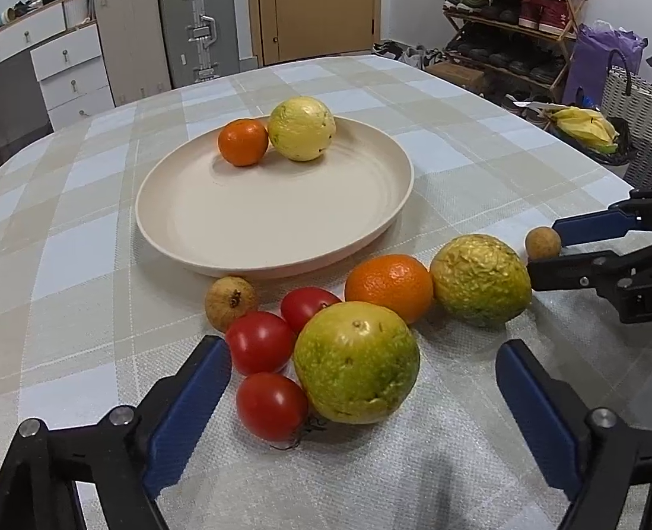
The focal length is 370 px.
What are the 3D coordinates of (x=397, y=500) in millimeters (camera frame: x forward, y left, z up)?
(143, -30, -111)

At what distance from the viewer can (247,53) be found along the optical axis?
2717mm

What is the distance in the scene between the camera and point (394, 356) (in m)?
0.143

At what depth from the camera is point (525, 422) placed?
3.28 inches

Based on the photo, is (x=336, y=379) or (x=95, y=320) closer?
(x=336, y=379)

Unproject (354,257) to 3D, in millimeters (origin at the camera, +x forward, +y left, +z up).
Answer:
(256, -20, 5)

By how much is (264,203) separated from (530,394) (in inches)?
10.31

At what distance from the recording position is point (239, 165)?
13.51 inches

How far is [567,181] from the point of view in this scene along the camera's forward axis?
0.319 metres

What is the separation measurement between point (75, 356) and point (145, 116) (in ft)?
1.405

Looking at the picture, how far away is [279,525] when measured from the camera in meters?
0.137

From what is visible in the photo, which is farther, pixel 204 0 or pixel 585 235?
pixel 204 0

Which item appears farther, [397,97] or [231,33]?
[231,33]

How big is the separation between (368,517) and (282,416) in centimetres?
6.3

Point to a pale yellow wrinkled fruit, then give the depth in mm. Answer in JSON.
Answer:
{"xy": [302, 130], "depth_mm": 315}

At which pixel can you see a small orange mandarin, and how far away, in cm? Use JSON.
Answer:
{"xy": [243, 142], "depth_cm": 32.9}

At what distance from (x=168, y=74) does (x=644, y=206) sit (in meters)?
2.248

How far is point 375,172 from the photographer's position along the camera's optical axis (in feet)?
1.056

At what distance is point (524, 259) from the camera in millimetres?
246
